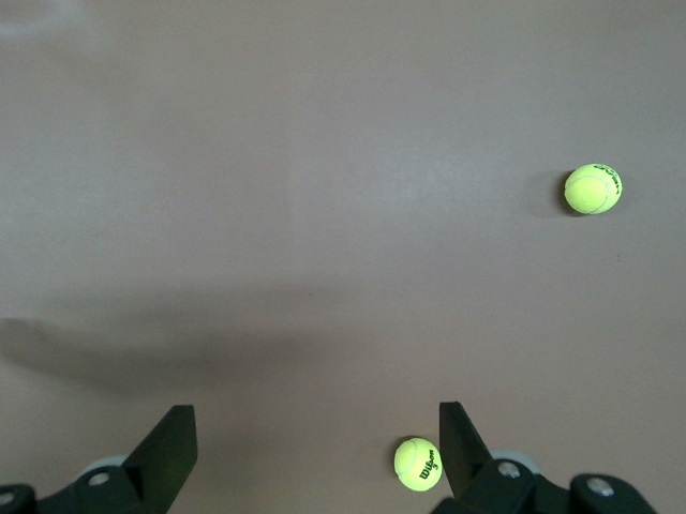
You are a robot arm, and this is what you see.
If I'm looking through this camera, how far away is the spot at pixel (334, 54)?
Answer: Roughly 57 cm.
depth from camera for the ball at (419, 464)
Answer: Close to 56 cm.
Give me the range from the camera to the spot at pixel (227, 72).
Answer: Roughly 58 cm.
